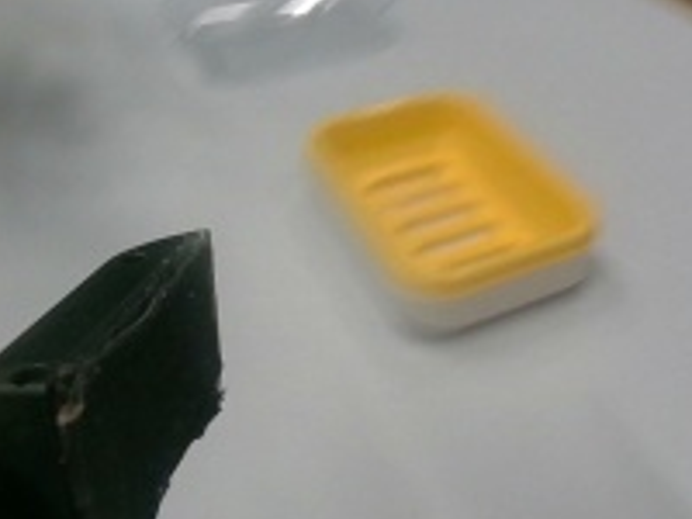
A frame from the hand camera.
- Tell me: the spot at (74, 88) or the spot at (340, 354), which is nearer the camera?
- The spot at (340, 354)
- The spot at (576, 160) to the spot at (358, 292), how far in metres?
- 0.152m
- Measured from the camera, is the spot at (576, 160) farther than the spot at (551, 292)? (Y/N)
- Y
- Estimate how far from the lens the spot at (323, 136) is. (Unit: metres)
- 0.361m
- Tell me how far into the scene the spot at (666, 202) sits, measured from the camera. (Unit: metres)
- 0.362m
